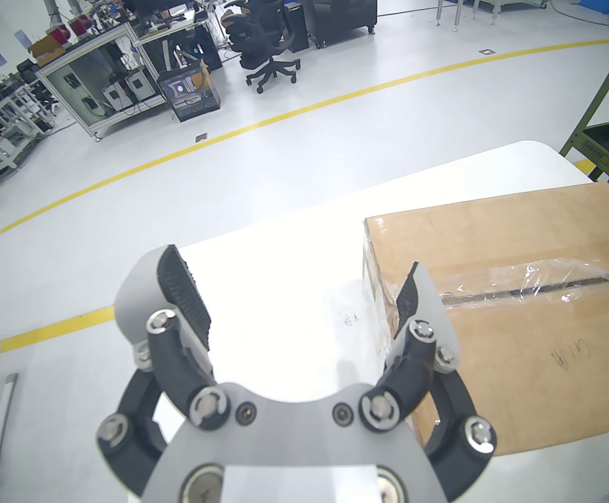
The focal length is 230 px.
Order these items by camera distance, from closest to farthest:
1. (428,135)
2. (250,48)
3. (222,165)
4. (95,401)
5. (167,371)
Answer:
1. (167,371)
2. (95,401)
3. (428,135)
4. (222,165)
5. (250,48)

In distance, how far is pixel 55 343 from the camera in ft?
4.137

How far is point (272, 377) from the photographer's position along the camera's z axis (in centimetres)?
36.8

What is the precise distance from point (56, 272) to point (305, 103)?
2.512 metres

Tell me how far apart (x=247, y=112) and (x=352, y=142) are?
4.062ft

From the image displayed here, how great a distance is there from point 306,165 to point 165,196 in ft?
3.757

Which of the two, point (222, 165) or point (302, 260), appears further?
point (222, 165)

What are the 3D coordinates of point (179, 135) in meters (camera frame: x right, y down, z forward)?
(-1.201, -1.223, 2.286)

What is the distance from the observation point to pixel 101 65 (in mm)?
2441

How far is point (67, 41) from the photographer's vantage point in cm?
213.8

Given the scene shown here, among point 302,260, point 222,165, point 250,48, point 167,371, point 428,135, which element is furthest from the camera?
point 250,48

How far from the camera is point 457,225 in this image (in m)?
0.261

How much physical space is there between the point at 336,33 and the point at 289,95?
1.458m

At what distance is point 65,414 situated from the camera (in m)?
1.008

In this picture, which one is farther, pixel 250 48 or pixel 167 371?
pixel 250 48

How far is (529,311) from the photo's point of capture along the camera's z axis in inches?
7.85

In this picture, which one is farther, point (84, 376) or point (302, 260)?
point (84, 376)

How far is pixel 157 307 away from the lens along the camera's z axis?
89 millimetres

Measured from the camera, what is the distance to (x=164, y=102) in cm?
261.4

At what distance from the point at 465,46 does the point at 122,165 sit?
381.4cm

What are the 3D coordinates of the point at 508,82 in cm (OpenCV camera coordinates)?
(181.1, -146.5, 173.6)

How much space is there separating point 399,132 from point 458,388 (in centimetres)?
194.4

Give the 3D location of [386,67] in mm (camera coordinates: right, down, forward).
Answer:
(916, -1902, 2213)
